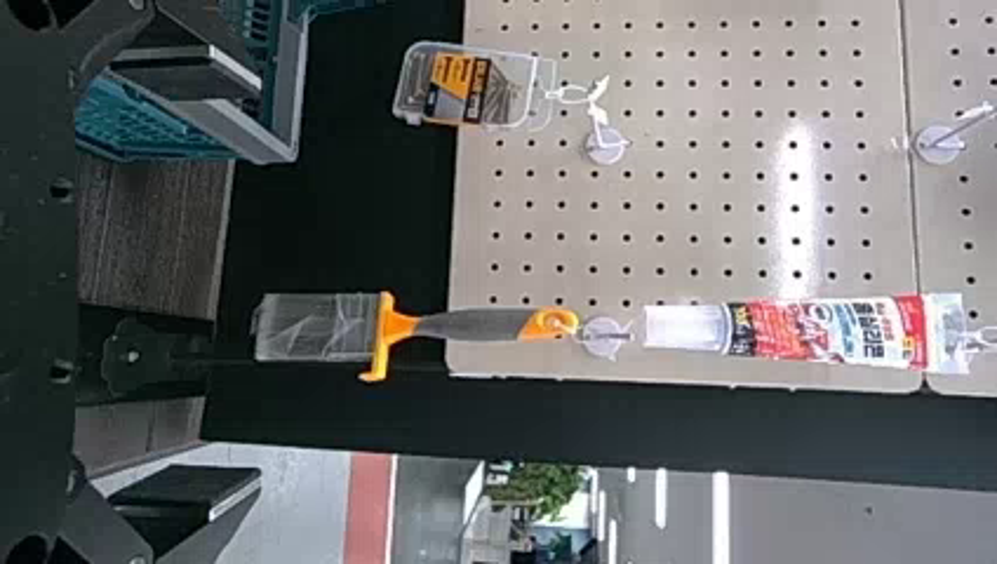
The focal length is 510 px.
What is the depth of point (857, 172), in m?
0.439
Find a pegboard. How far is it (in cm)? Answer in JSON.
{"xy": [748, 205], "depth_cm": 44.4}
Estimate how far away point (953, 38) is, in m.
0.447
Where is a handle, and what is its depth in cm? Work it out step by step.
Position in the image: (497, 323)
Edge pixels: (417, 325), (577, 325)
Span in the image = 577 − 417 = 160 px
Real span ≈ 11.4 cm
Depth = focal length × real span / span in the image = 510 × 11.4 / 160 = 36.3 cm
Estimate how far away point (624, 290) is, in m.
0.444
